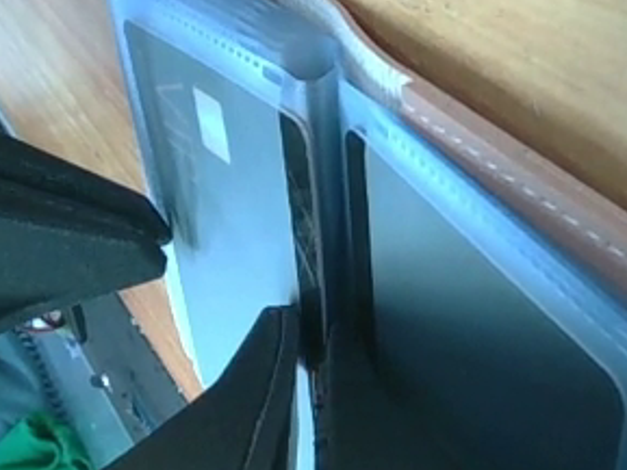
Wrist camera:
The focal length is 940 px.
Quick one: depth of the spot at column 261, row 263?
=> Approximately 15.6 cm
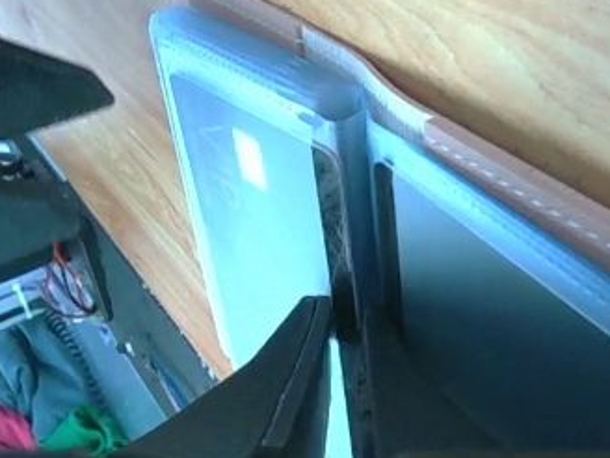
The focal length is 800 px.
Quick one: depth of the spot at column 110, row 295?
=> Approximately 50.4 cm
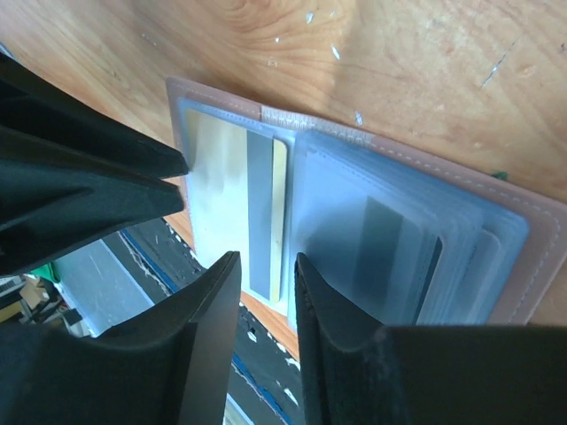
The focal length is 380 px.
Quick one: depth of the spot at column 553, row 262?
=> Approximately 9.5 cm
